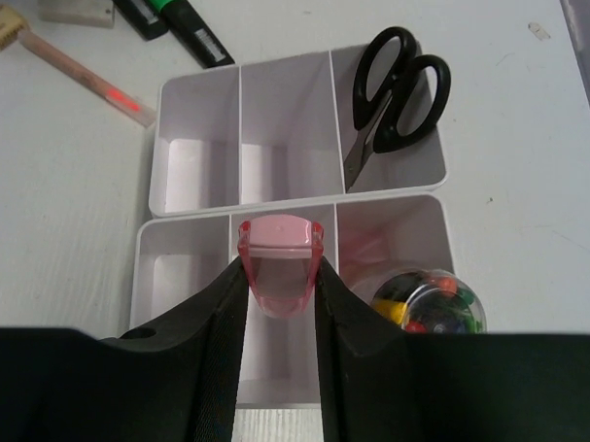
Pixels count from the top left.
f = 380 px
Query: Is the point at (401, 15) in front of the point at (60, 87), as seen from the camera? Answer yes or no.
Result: No
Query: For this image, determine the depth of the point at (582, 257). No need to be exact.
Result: 37 cm
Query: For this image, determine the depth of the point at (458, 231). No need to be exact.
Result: 34 cm
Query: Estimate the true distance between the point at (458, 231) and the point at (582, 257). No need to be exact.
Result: 14 cm
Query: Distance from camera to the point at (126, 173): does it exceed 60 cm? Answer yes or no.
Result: No
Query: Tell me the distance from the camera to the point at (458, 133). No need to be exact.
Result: 38 cm
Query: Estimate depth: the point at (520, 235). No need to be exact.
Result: 36 cm
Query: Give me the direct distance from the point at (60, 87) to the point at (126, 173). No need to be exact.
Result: 9 cm
